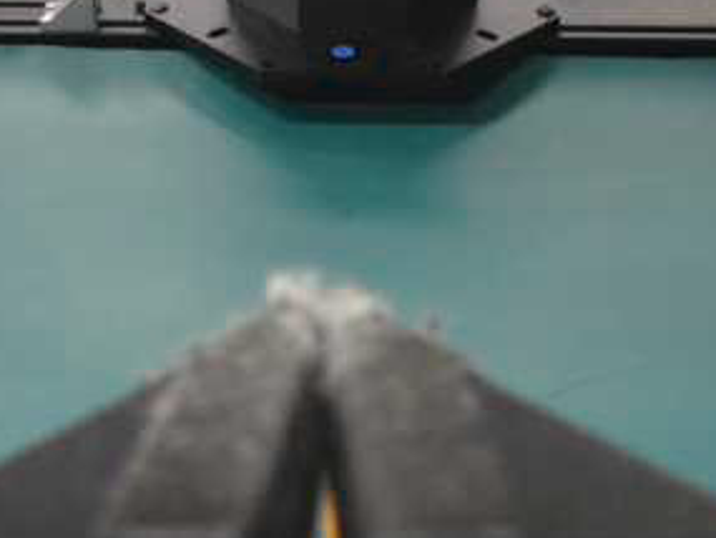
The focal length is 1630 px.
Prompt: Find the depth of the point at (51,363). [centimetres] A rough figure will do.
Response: Somewhere near 61 centimetres.

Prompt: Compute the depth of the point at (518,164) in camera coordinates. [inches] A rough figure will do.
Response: I'd say 29 inches.

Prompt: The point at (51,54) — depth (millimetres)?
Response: 835 millimetres or so.

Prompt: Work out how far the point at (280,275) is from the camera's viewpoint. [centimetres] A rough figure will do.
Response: Roughly 66 centimetres from the viewpoint.

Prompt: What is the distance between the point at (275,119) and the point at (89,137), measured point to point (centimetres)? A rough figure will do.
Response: Just about 9 centimetres.

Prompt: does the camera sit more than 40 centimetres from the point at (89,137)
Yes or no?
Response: Yes

